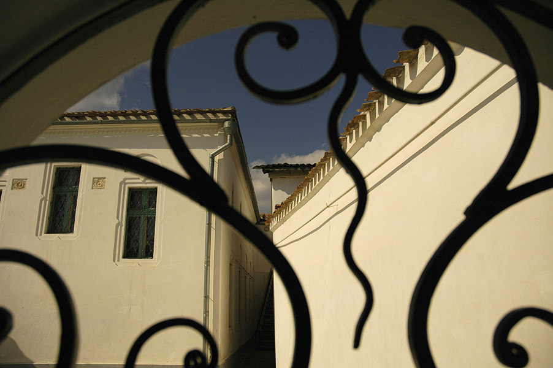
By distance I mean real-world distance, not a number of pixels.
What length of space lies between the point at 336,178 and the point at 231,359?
5561 mm

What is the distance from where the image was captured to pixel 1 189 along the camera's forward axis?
7547 mm

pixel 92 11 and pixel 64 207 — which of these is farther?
pixel 64 207

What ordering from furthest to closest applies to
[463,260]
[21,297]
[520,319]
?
[21,297], [463,260], [520,319]

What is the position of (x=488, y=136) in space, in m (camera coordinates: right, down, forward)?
(1.16, -0.26, 2.07)

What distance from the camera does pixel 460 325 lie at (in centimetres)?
216

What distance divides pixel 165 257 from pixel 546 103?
21.1 ft

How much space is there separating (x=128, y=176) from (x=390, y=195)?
5792 millimetres

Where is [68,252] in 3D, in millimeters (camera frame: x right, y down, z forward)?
(-3914, 1285, 7105)

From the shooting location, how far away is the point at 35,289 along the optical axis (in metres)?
6.89

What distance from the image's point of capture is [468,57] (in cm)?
230

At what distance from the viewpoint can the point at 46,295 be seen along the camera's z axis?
22.5 feet

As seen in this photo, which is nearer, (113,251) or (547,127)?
(547,127)

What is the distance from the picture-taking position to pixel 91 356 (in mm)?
6465

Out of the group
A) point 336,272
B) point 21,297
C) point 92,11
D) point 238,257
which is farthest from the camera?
point 238,257

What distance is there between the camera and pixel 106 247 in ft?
23.1

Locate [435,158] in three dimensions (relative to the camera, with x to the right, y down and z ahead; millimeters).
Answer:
(1066, -170, 2531)

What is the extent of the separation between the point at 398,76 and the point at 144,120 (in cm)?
592

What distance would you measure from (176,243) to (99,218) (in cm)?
158

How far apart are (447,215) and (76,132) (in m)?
7.70

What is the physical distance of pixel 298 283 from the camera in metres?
0.51

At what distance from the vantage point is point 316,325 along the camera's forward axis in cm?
459

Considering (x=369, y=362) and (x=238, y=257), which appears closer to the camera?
(x=369, y=362)
